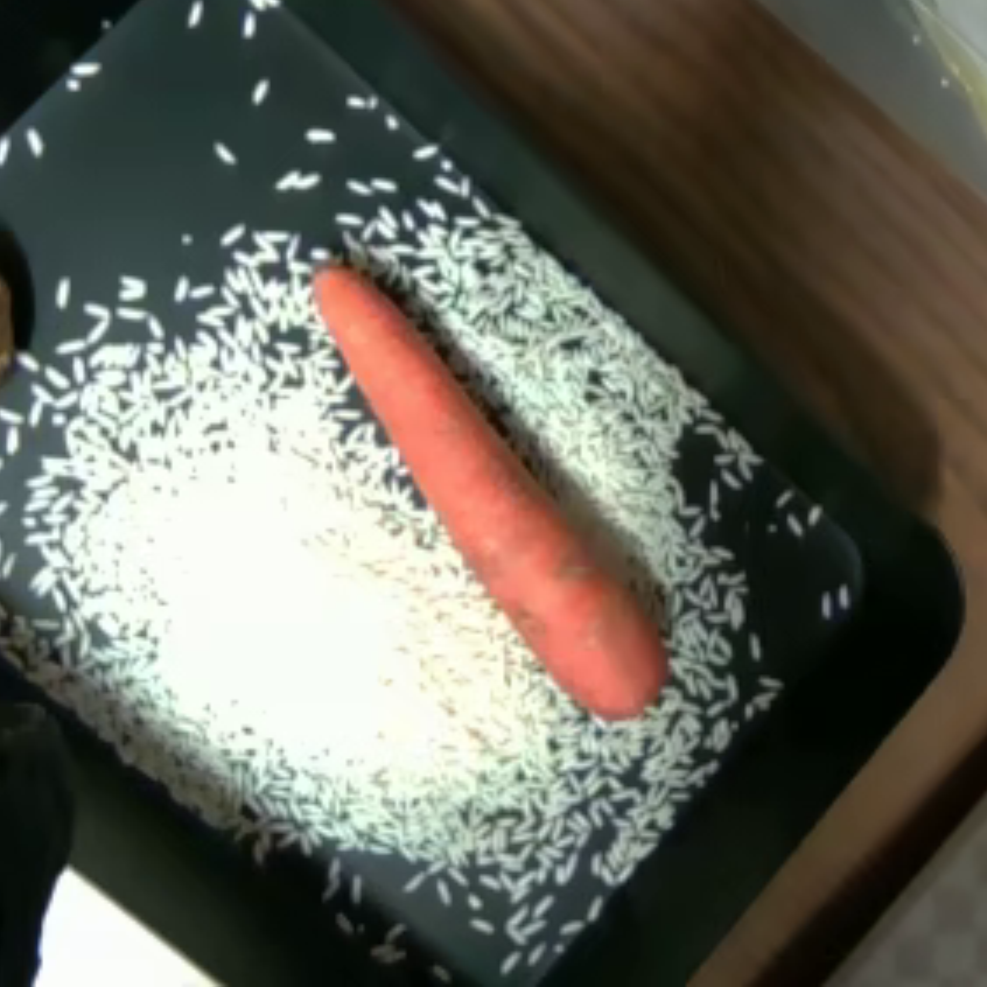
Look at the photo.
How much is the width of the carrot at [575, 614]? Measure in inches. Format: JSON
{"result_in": 0.9}
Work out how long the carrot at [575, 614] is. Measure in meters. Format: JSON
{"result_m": 0.135}
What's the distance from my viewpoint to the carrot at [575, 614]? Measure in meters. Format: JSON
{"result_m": 0.278}
